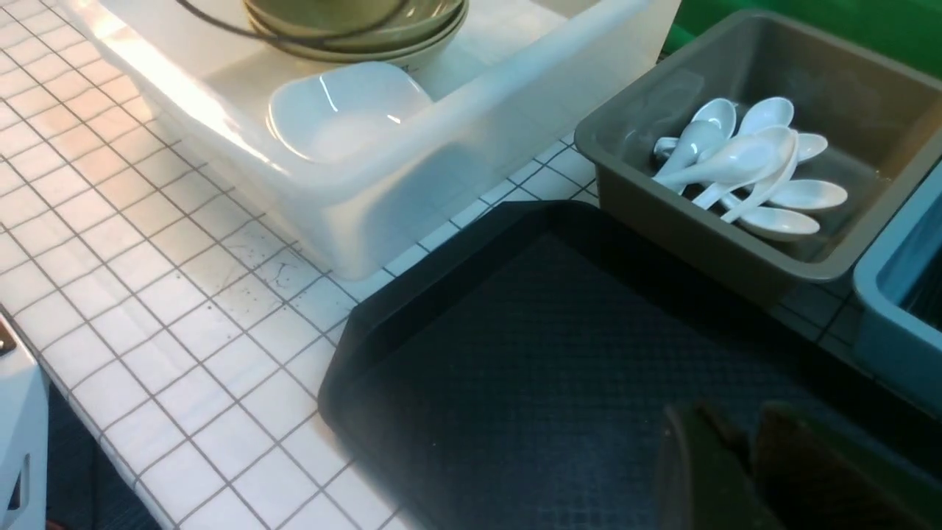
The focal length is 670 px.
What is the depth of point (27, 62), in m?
0.78
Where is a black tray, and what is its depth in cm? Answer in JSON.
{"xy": [530, 352], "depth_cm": 53.0}
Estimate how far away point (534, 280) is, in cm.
57.7
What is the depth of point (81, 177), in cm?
65.3
